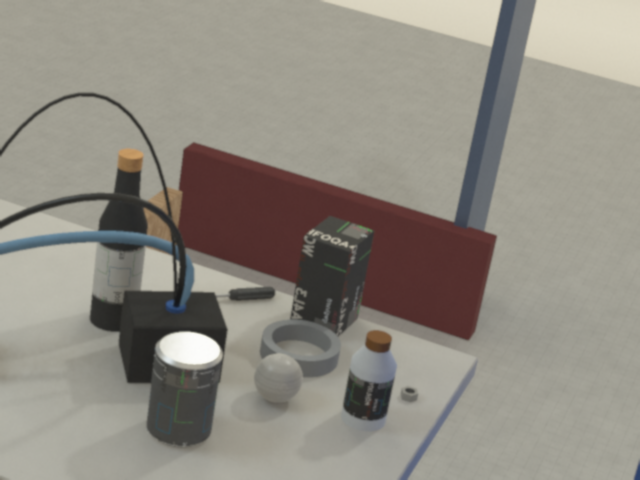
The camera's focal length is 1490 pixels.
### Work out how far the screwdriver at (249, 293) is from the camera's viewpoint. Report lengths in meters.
1.97 metres.

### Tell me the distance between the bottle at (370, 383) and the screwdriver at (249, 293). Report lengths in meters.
0.32 metres.

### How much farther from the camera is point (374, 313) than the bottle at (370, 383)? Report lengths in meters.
2.29 metres.

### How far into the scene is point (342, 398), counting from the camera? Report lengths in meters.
1.80 metres.

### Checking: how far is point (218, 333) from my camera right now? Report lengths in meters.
1.75 metres.

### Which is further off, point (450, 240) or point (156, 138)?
Point (156, 138).

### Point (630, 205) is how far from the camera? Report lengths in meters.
4.95 metres.

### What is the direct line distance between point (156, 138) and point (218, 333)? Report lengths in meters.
3.15 metres.

